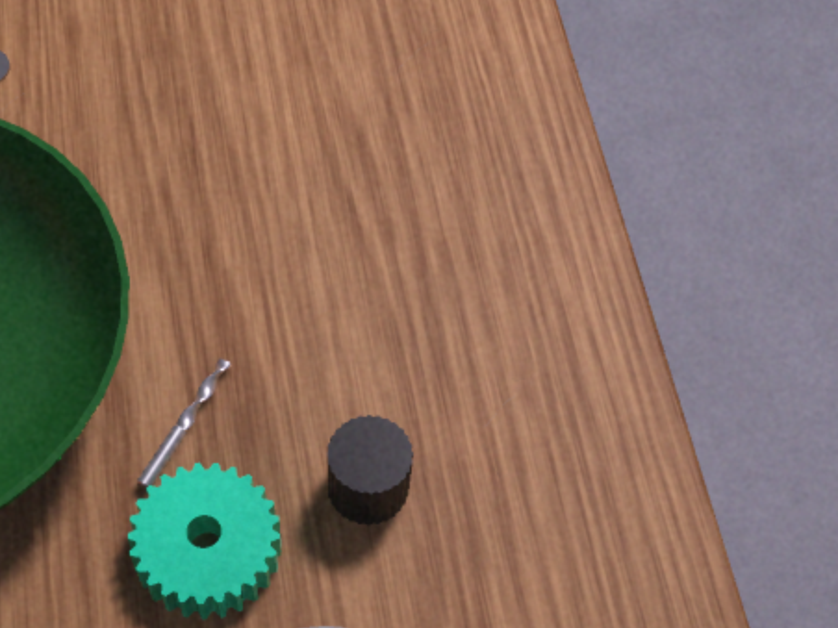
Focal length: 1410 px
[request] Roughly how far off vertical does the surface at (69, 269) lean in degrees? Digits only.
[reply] 49
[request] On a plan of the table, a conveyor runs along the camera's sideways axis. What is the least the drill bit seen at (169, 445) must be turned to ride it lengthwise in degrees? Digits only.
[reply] 63
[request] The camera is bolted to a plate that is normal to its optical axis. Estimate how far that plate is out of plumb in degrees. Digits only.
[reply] 59
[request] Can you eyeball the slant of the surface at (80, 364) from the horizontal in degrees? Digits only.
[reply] 41
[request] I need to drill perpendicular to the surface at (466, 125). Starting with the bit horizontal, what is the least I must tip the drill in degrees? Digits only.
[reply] 90
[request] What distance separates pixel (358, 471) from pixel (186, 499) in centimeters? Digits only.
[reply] 6.2
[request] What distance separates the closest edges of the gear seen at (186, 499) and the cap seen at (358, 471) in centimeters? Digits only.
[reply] 2.1
